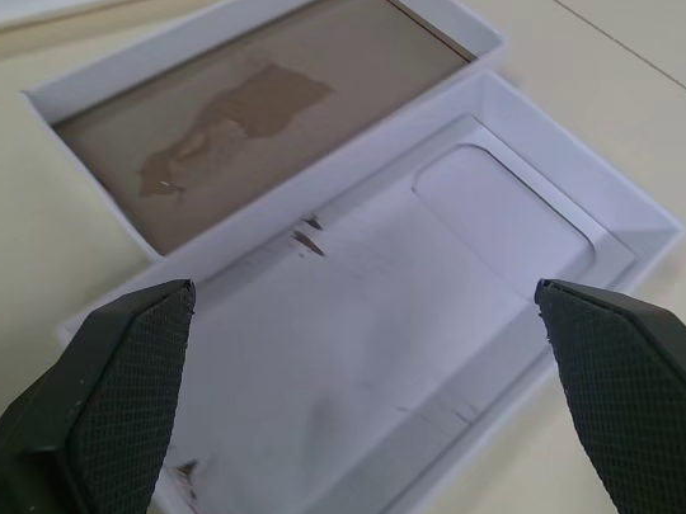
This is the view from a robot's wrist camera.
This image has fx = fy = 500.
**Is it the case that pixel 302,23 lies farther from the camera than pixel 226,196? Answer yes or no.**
yes

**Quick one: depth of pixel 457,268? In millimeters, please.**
189

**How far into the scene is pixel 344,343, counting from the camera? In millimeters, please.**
169

